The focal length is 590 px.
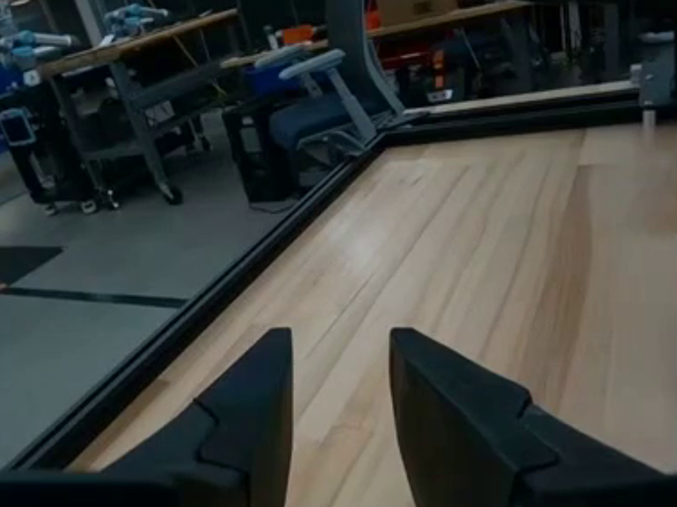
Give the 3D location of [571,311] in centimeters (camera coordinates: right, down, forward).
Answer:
(15.0, 3.8, 38.5)

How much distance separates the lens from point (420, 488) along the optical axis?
91 mm

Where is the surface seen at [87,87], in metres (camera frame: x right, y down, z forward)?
(-1.389, -0.921, 3.137)

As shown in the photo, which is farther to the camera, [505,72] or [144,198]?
[144,198]

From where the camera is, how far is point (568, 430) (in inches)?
2.71

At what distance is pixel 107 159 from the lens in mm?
3319

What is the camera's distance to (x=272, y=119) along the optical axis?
239.0 centimetres

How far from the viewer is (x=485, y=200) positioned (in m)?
0.57

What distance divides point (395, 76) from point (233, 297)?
7.717 feet

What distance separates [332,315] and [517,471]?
39.1 centimetres

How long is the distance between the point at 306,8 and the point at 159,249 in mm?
1914

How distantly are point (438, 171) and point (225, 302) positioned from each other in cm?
30.1

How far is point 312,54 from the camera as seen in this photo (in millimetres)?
2393

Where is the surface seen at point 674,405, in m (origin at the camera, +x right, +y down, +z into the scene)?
(0.167, 0.076, 0.298)

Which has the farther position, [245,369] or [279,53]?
[279,53]

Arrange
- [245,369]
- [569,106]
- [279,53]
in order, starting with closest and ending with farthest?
[245,369]
[569,106]
[279,53]

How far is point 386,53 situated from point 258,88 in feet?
2.05

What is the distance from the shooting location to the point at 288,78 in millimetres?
2130

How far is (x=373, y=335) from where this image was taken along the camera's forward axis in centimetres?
41.3

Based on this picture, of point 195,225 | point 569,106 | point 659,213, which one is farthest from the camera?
point 195,225

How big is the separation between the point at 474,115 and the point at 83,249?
95.21 inches

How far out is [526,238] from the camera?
48.4 cm

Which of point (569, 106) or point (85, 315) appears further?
point (85, 315)
